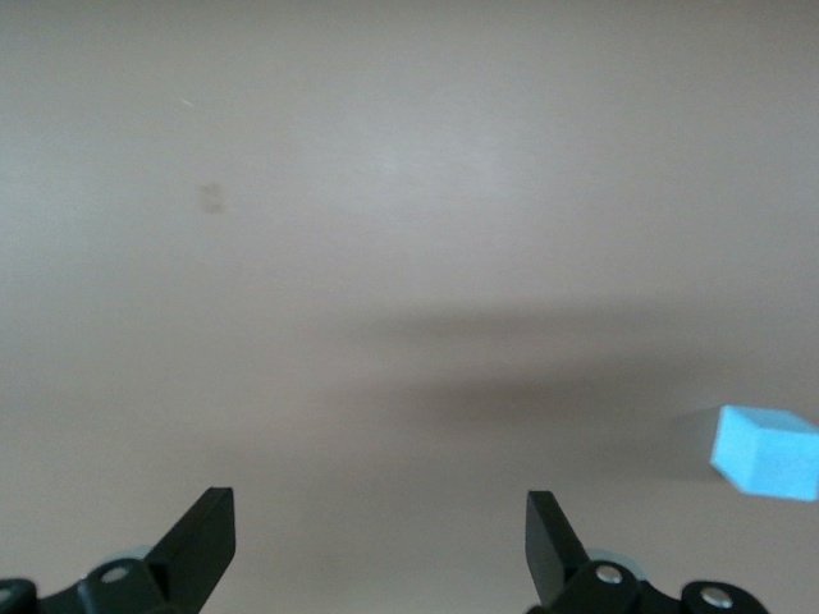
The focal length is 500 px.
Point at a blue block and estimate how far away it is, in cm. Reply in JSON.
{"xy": [765, 448], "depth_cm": 44.8}
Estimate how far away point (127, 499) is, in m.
0.573
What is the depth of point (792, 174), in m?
0.443
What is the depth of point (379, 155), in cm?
47.2
